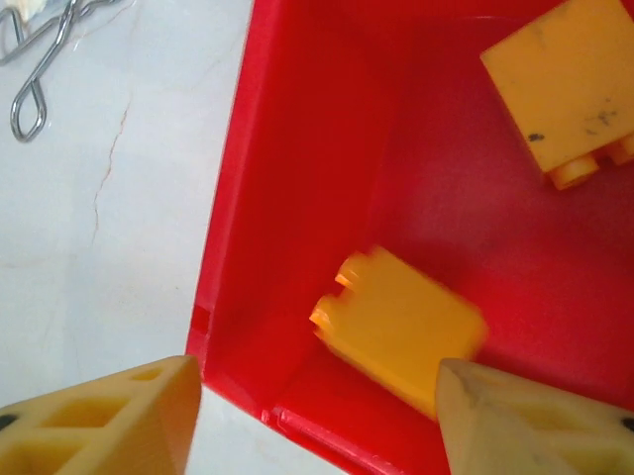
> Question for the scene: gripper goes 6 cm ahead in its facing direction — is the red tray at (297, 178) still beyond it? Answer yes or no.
no
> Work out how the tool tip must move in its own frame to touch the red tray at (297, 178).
0.3 in left; 1.4 in up; 1.7 in forward
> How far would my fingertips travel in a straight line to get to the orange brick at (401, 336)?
~1.3 in
